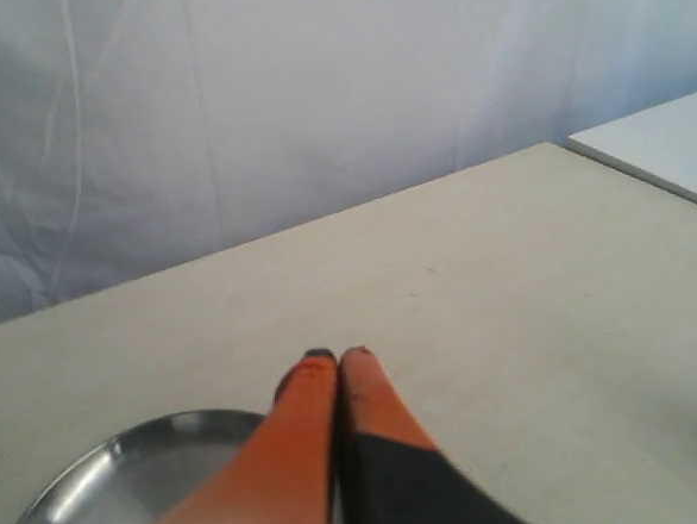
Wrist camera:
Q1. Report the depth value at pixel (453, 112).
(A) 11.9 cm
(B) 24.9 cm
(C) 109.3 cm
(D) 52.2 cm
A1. C

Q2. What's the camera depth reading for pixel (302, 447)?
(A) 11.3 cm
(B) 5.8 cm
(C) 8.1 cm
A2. C

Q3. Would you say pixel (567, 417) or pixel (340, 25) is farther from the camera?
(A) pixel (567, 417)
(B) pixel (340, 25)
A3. B

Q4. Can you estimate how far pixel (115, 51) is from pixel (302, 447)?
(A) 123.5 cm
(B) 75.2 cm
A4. B

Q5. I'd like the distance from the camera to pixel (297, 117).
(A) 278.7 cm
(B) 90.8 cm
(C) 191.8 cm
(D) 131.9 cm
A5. B

